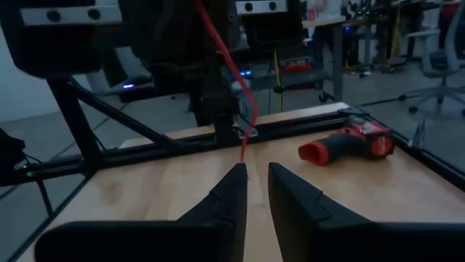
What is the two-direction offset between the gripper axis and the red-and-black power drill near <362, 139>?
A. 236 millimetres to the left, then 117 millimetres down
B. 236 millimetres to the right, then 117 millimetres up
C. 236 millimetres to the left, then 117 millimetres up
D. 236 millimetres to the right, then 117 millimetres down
D

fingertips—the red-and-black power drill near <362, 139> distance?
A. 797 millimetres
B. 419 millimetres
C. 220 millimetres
B

